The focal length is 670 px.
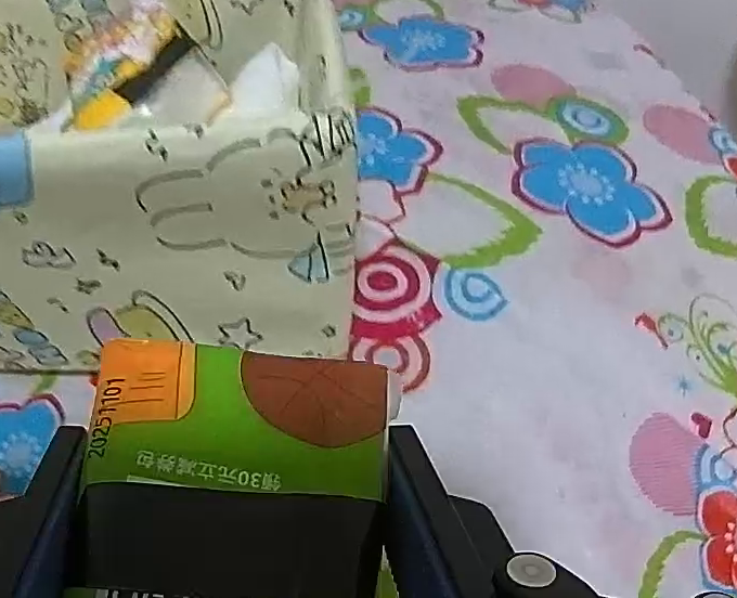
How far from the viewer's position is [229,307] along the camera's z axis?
0.642 ft

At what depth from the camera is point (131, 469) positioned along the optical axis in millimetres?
96

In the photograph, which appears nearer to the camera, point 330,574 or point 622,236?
point 330,574

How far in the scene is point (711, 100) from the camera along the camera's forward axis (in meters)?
0.75

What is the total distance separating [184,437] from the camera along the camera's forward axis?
0.333 ft

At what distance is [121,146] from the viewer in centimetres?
15.2

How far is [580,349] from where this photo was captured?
23.8cm

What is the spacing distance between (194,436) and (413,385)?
0.13 meters

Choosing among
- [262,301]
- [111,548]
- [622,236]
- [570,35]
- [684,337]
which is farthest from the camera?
[570,35]

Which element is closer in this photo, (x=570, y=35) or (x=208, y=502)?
(x=208, y=502)

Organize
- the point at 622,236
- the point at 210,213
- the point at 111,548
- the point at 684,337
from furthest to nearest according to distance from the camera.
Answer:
the point at 622,236
the point at 684,337
the point at 210,213
the point at 111,548

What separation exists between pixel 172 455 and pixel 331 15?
0.16 meters

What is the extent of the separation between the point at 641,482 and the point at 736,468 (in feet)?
0.13

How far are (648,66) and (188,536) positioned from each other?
0.44m

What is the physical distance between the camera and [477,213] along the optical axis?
0.955 ft

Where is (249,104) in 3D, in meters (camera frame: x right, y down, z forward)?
(-0.038, -0.065, 0.214)

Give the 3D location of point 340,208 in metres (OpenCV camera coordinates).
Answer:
(-0.007, -0.024, 0.174)

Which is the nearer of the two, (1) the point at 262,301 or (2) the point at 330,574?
(2) the point at 330,574

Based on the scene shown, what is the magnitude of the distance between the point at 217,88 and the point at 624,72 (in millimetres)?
315

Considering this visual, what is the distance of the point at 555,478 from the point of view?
20.2 centimetres

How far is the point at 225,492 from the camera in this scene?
97 millimetres

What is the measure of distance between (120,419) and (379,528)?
45 mm

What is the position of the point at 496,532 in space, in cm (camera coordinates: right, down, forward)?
(2.0, 3.4, 9.3)
